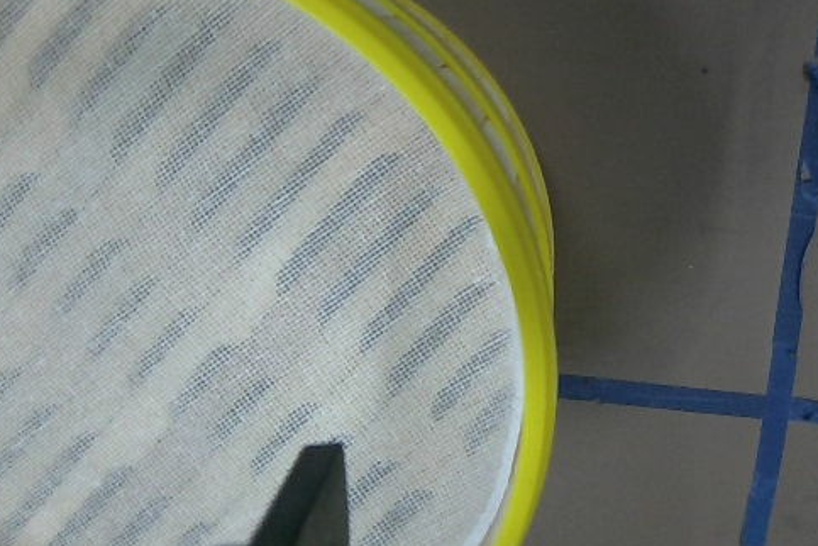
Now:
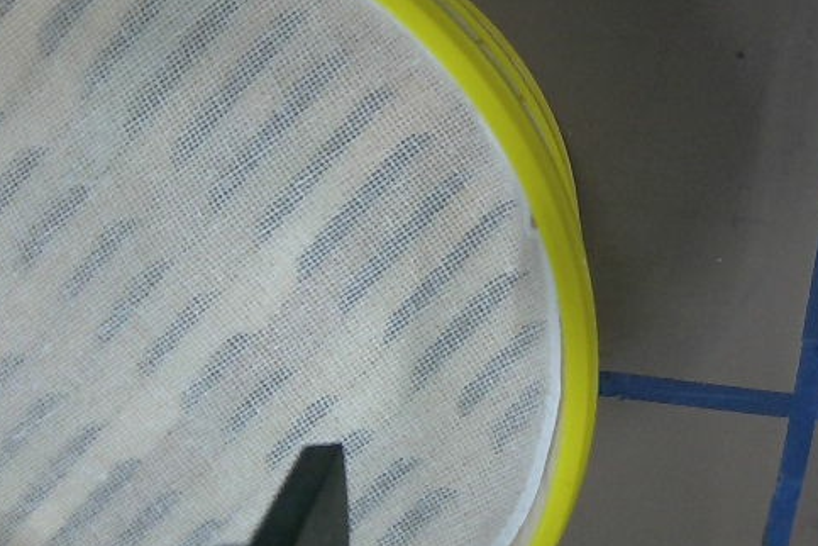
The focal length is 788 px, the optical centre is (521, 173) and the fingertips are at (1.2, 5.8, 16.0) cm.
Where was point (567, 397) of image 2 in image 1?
[529, 401]
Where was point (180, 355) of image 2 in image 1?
[167, 366]
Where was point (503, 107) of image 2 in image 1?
[460, 133]
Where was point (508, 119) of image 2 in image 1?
[465, 143]
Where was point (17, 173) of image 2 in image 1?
[11, 198]
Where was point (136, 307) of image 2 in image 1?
[125, 322]
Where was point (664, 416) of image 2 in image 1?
[641, 418]
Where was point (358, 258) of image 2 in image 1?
[333, 272]
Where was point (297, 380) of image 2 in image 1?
[278, 389]
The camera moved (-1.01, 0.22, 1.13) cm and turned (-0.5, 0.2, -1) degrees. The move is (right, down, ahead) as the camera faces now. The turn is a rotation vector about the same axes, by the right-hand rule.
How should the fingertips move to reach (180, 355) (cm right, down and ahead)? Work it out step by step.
Match in image 1: (167, 366)
Lens distortion: small
With the camera's turn undone = (167, 366) rotated by (0.5, -0.2, 1) degrees = (161, 353)
Parallax in x = 161 - 180 = -19 px
Pixels from centre = 161 - 521 = -360 px
Depth = (focal length * move right - pixels from centre * move ahead) / parallax = (788 * (-1.01) - (-360) * 1.13) / (-19) = (-795.88 - (-406.8)) / (-19) = -389.08 / (-19) = 20.5 cm
Right of the camera = (x - centre x) * depth / focal length = (180 - 521) * 20.5 / 788 = -8.9 cm
Down from the camera = (y - centre y) * depth / focal length = (355 - 173) * 20.5 / 788 = 4.7 cm
Offset = (right, down, depth) - fingertips = (-8.9, 4.7, 20.5) - (1.2, 5.8, 16.0) = (-10.1, -1.1, 4.5) cm
Between the fingers? no
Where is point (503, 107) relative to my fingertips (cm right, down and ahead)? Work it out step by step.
Match in image 1: (460, 133)
Lens distortion: small
With the camera's turn undone = (460, 133) rotated by (0.5, -0.2, 1) degrees = (458, 125)
Parallax in x = 458 - 503 = -45 px
Pixels from centre = 458 - 521 = -63 px
Depth = (focal length * move right - pixels from centre * move ahead) / parallax = (788 * (-1.01) - (-63) * 1.13) / (-45) = (-795.88 - (-71.19)) / (-45) = -724.69 / (-45) = 16.1 cm
Right of the camera = (x - centre x) * depth / focal length = (503 - 521) * 16.1 / 788 = -0.4 cm
Down from the camera = (y - centre y) * depth / focal length = (107 - 173) * 16.1 / 788 = -1.3 cm
Offset = (right, down, depth) - fingertips = (-0.4, -1.3, 16.1) - (1.2, 5.8, 16.0) = (-1.6, -7.1, 0.1) cm
Between the fingers? no
